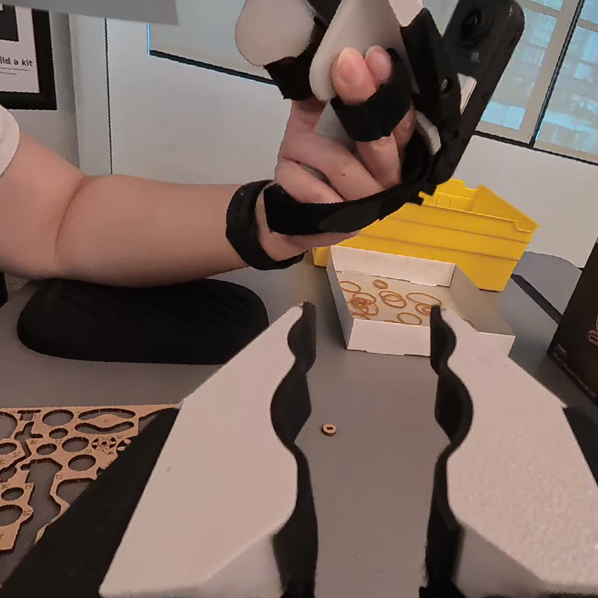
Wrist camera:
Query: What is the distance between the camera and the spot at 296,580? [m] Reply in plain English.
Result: 0.23 meters or so.
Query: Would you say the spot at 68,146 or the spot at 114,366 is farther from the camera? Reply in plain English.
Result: I think the spot at 68,146.
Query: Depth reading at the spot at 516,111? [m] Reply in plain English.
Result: Depth: 2.93 meters.
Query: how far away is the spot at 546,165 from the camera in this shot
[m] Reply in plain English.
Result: About 2.98 meters from the camera.
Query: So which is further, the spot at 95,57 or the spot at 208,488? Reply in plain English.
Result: My answer is the spot at 95,57.
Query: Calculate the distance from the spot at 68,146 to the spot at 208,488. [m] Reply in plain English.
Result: I get 3.10 meters.
